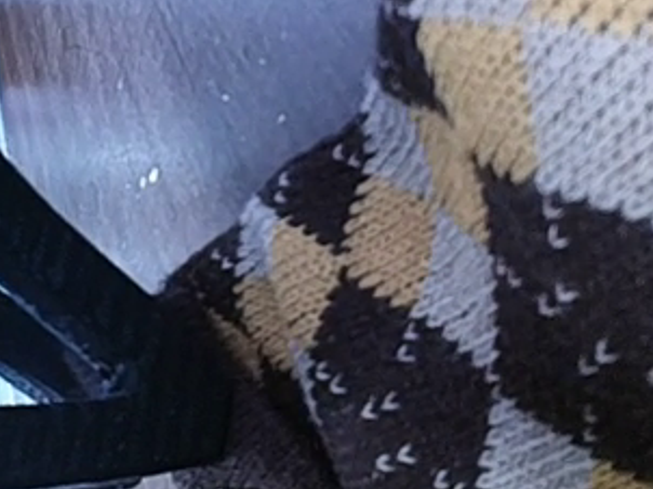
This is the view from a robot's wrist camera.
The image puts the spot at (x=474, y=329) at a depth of 2.8 in.
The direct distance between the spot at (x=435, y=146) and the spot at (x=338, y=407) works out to 1.2 in.
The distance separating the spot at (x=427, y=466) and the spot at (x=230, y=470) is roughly 1.3 in.
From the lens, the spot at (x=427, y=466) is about 2.9 in away.
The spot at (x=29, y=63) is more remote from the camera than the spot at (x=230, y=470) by 6.7 in.
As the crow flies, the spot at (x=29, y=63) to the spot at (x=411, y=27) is 9.8 in.
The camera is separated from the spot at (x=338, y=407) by 3.2 in.
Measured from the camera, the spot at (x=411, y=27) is 2.3 in away.
